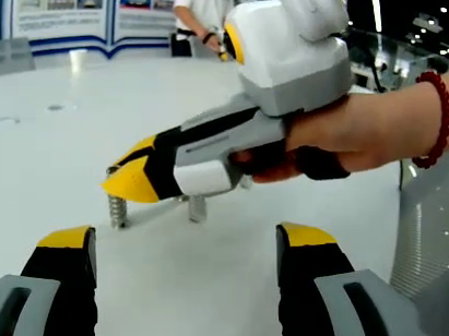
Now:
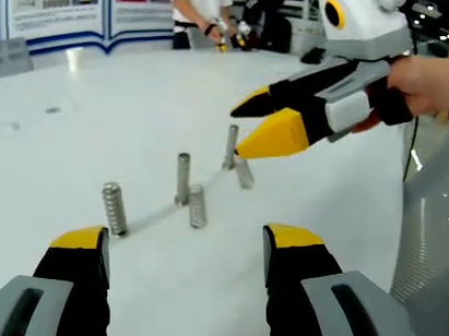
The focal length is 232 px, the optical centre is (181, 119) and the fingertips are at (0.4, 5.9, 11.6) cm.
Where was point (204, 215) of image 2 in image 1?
[203, 210]
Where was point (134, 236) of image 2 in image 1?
[134, 228]
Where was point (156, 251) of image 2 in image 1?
[155, 244]
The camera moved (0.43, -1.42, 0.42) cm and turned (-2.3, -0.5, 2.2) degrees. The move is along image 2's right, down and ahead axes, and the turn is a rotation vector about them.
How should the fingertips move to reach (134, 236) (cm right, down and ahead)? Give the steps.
Same point in image 1: (134, 228)
Lens distortion: too large to triangulate
Depth by eye: about 18.9 cm
Right of the camera: about -4.3 cm
Down from the camera: about 10.6 cm
From the fingertips = (right, down, depth) - fingertips = (-4.3, 10.6, 18.9) - (0.4, 5.9, 11.6) = (-4.7, 4.7, 7.3) cm
If I closed now, would that point be between the fingertips? no
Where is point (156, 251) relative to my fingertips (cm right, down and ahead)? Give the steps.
Same point in image 1: (155, 244)
Lens distortion: too large to triangulate
Depth by eye: about 17.5 cm
Right of the camera: about -2.2 cm
Down from the camera: about 11.3 cm
From the fingertips = (right, down, depth) - fingertips = (-2.2, 11.3, 17.5) - (0.4, 5.9, 11.6) = (-2.6, 5.4, 5.9) cm
If I closed now, would that point be between the fingertips? no
